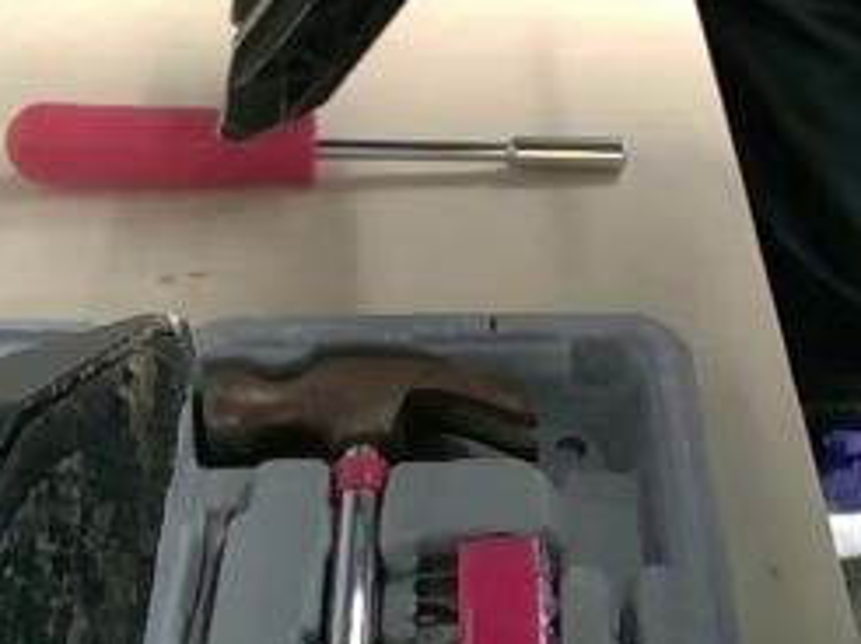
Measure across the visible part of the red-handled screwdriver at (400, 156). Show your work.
Physical size ≈ 17.3 cm
Opposite edges: (8, 145), (623, 163)
Size in the image = √((623 − 8)² + (163 − 145)²) = 615 px
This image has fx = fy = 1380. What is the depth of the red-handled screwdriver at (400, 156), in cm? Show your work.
Distance from the camera = focal length × physical size / size in the image = 1380 × 17.3 / 615 = 38.8 cm
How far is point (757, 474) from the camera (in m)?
0.31
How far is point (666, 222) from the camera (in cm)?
37.3
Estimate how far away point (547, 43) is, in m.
0.44
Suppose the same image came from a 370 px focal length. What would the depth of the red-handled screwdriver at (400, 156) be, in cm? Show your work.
Distance from the camera = focal length × physical size / size in the image = 370 × 17.3 / 615 = 10.4 cm
